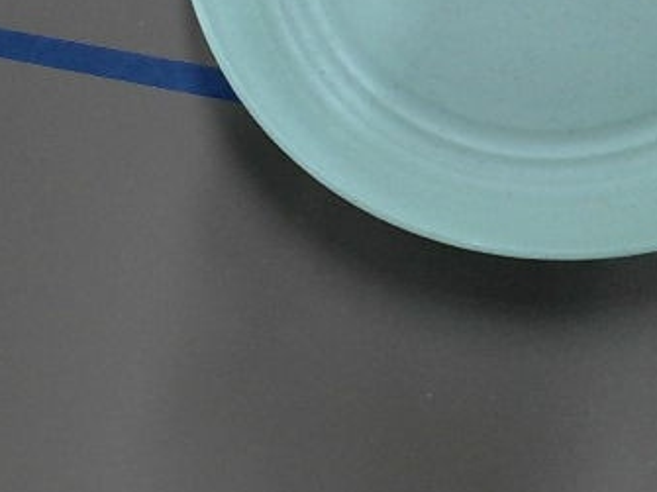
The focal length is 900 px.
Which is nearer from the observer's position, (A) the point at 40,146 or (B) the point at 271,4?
(B) the point at 271,4

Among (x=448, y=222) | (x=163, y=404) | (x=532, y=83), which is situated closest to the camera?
(x=448, y=222)

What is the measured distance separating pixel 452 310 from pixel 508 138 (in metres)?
0.057

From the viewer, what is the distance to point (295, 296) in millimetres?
306

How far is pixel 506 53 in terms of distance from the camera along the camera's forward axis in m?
0.293

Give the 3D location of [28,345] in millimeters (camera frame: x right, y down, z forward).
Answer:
(-109, 36, 319)

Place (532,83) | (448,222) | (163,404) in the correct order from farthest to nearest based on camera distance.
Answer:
(163,404) > (532,83) > (448,222)

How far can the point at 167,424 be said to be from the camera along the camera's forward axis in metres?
0.311

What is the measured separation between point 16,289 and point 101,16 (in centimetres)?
10.2

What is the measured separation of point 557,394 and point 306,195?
4.06 inches

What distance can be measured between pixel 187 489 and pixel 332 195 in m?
0.114

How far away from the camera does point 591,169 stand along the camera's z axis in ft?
0.929

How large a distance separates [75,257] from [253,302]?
6.7 cm

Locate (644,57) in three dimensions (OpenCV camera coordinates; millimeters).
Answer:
(94, -56, 287)

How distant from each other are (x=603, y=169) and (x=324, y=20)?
0.320 feet

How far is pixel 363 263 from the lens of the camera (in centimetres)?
30.3

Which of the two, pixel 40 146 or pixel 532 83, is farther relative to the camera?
pixel 40 146

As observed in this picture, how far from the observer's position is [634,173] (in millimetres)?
279

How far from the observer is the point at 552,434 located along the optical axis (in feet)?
0.961

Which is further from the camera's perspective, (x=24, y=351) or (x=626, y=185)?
(x=24, y=351)

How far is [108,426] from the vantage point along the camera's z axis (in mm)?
314

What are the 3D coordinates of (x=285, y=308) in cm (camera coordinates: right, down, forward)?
(-1.5, 2.1, 30.6)

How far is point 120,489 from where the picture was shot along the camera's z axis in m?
0.313
